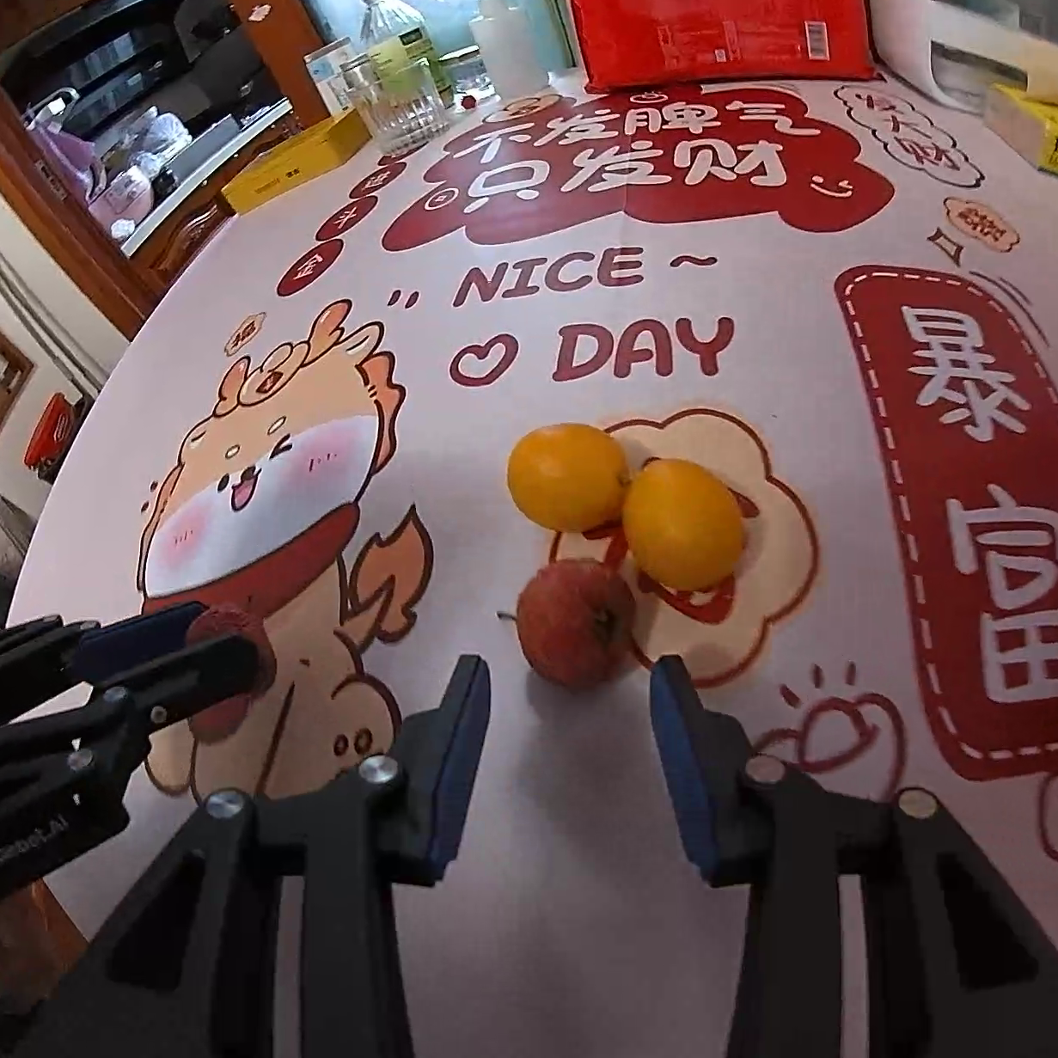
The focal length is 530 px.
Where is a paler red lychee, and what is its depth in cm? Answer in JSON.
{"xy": [575, 624], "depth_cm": 12.4}
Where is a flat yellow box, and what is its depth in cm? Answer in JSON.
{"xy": [293, 169], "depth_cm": 43.6}
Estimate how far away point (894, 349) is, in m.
0.167
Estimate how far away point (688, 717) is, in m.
0.096
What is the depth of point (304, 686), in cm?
16.3
